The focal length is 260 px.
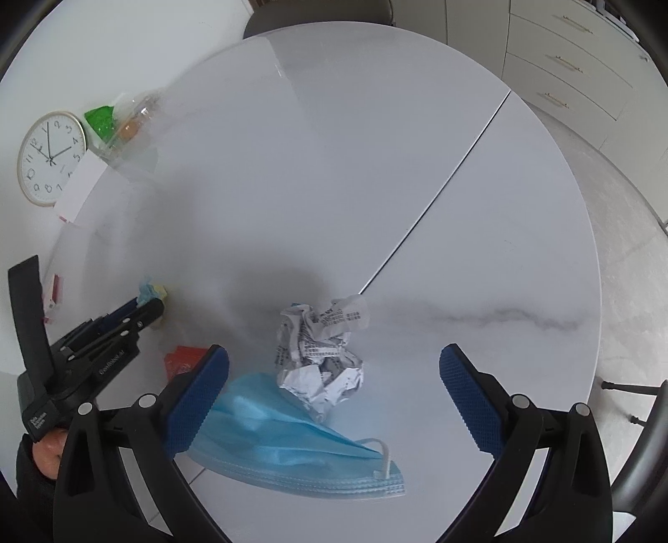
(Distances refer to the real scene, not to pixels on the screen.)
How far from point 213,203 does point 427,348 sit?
0.249 metres

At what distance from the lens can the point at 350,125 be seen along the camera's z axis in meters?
0.240

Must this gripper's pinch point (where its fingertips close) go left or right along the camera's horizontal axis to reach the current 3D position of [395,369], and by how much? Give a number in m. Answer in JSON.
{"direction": "right", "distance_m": 0.041}

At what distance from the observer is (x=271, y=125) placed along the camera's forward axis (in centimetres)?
27.1

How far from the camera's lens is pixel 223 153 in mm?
276

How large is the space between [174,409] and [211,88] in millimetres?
565

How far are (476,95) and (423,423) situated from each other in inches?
13.78

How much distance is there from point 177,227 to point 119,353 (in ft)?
0.550

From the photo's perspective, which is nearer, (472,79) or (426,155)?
(426,155)

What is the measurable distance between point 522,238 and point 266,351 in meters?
0.223

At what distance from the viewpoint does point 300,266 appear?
202 millimetres

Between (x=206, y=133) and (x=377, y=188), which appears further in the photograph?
(x=206, y=133)

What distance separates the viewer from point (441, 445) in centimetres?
13.8

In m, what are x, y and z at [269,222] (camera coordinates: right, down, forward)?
(-0.058, -0.047, 0.222)

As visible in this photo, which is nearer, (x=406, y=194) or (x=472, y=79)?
(x=406, y=194)

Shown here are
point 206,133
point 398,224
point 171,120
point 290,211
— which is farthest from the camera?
point 171,120

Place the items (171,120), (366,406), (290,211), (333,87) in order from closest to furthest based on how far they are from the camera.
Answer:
1. (366,406)
2. (290,211)
3. (333,87)
4. (171,120)

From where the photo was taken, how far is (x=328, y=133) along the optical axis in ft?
0.796

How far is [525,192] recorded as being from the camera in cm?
17.6

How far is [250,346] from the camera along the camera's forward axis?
191 millimetres

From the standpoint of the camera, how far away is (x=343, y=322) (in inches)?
5.40

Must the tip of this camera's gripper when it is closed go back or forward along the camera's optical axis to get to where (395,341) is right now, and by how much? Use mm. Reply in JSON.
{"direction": "forward", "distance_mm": 39}

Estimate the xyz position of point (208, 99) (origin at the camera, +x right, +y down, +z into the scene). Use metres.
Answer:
(-0.238, -0.333, 0.357)

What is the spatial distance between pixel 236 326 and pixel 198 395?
4.91 inches

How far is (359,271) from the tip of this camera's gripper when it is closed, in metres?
0.074

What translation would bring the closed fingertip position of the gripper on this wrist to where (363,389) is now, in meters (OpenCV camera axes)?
(0.019, 0.042, 0.034)

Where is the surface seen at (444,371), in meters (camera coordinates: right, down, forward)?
(0.048, 0.042, 0.100)
